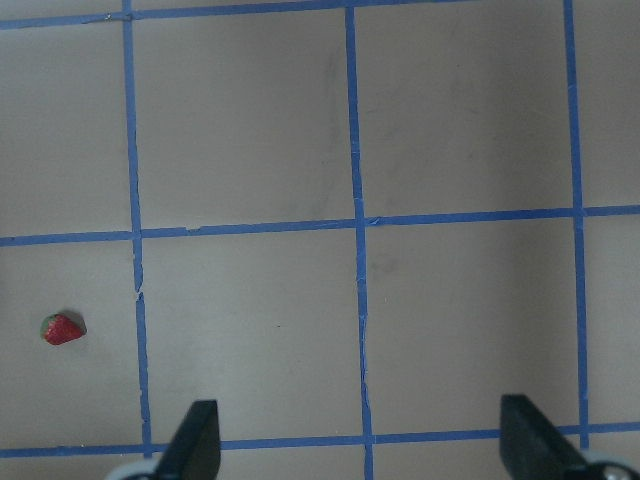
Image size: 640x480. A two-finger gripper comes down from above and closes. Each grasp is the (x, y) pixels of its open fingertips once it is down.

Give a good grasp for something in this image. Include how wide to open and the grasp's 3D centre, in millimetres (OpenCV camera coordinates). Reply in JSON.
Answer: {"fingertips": [[59, 297], [66, 356]], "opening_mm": 65, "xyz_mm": [-281, 93, 503]}

